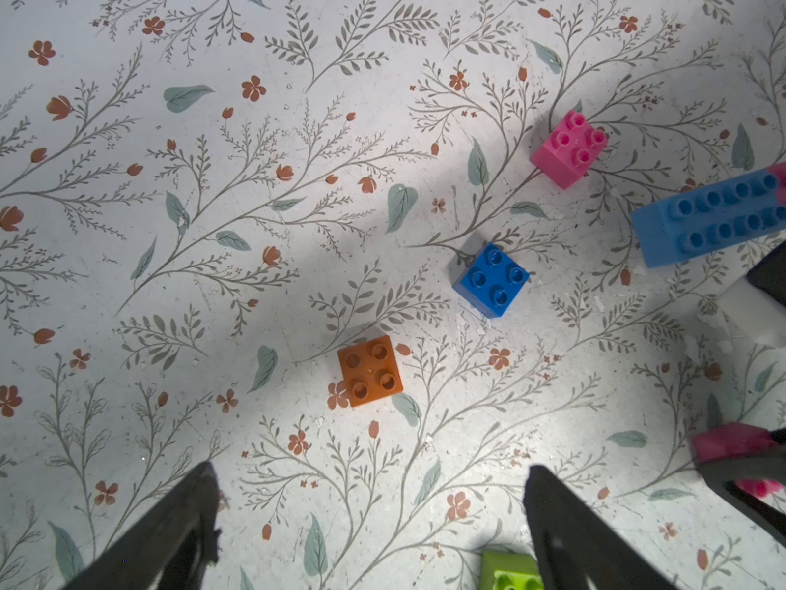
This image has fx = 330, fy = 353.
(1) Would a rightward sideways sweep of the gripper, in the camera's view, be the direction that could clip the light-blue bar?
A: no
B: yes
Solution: B: yes
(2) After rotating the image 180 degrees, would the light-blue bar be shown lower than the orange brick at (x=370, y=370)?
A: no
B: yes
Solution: B: yes
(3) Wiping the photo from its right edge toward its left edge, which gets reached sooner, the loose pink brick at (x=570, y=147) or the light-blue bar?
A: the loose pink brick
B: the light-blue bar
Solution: B: the light-blue bar
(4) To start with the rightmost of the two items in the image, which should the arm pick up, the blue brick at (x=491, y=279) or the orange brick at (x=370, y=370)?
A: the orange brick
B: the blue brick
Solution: B: the blue brick
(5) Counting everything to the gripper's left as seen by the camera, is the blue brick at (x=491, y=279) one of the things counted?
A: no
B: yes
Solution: A: no
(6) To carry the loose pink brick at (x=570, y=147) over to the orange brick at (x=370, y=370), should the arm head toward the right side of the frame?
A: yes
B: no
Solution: B: no
